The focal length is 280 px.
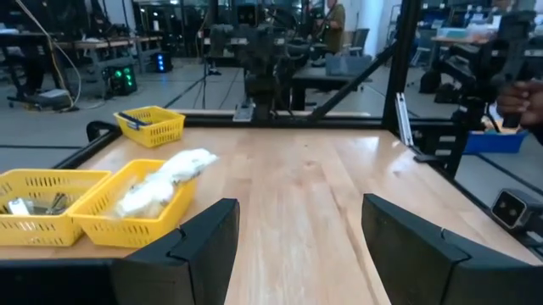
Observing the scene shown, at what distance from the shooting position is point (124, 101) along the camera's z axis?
163.26 inches

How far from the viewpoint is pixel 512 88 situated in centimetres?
44.6

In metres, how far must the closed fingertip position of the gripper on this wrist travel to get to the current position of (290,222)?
0.295

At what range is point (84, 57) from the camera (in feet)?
13.405

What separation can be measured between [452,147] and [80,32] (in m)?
4.933

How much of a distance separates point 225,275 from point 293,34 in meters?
0.544

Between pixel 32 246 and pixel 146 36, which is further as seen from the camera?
pixel 146 36

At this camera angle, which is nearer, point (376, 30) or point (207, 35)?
point (207, 35)

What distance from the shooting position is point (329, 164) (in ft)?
1.850

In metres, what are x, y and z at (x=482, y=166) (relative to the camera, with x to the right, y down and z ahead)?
(1.800, 0.097, 2.347)

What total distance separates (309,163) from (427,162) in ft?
0.824

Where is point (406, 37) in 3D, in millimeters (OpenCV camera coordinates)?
(325, -288, 666)

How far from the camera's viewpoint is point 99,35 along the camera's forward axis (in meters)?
4.304

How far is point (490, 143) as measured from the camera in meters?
2.495

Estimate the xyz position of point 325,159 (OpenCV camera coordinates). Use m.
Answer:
(0.110, 0.009, 0.585)

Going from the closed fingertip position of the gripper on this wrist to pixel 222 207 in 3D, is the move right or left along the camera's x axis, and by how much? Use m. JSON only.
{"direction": "left", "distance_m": 0.027}

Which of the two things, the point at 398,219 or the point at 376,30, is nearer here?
the point at 398,219

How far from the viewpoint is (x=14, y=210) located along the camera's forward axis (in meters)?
0.360

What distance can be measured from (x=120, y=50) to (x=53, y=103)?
1.718 meters

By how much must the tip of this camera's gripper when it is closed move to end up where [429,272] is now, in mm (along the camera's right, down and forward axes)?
(28, 9, -44)

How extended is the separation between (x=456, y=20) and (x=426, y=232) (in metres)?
6.177

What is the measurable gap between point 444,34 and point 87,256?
5679 millimetres

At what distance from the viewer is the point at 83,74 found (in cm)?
413.8

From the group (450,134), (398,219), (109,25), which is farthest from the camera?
(109,25)

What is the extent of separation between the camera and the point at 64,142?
267.9 centimetres

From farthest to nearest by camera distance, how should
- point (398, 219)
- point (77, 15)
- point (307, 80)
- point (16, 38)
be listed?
point (77, 15) > point (16, 38) > point (307, 80) > point (398, 219)

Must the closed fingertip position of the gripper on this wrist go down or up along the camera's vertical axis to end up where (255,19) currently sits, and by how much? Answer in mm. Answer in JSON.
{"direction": "up", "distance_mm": 299}
